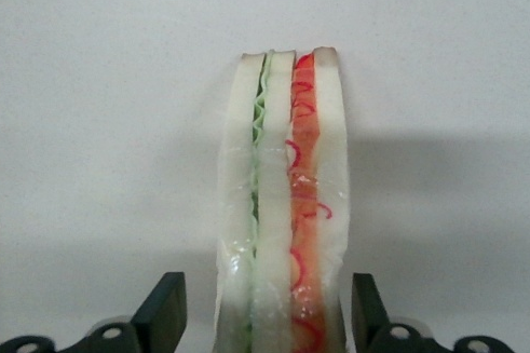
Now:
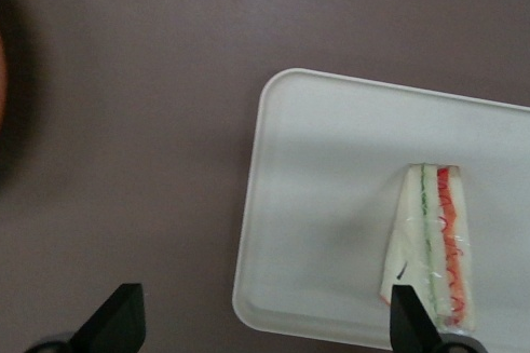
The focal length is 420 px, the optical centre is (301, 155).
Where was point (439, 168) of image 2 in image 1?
[298, 56]
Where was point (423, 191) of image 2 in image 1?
[259, 97]
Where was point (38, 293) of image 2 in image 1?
out of view
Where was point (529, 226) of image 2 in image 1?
[488, 156]
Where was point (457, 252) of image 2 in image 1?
[316, 210]
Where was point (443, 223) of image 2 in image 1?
[292, 154]
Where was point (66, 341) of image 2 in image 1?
on the gripper
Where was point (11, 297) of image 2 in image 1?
out of view
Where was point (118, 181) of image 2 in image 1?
out of view
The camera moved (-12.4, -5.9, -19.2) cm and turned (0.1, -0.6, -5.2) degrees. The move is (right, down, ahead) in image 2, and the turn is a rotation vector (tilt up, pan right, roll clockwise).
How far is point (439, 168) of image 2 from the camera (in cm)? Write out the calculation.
In image 1: (298, 56)
Lens distortion: small
With the camera's turn undone = (298, 56) rotated by (-0.1, 0.6, 5.2) degrees = (311, 57)
Disparity in x = 311 - 439 = -128 px
Pixels from centre = 311 - 301 = 10 px
Depth = (focal length * move right - pixels from centre * move ahead) / disparity = (420 * (-12.4) - 10 * (-19.2)) / (-128) = (-5208 - (-192)) / (-128) = -5016 / (-128) = 39.2 cm
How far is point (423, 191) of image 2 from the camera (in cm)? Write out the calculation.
In image 1: (259, 97)
Lens distortion: small
With the camera's turn undone = (259, 97) rotated by (-0.1, 0.6, 5.2) degrees = (269, 94)
Disparity in x = 269 - 423 = -154 px
Pixels from centre = 269 - 301 = -32 px
Depth = (focal length * move right - pixels from centre * move ahead) / disparity = (420 * (-12.4) - (-32) * (-19.2)) / (-154) = (-5208 - 614.4) / (-154) = -5822.4 / (-154) = 37.8 cm
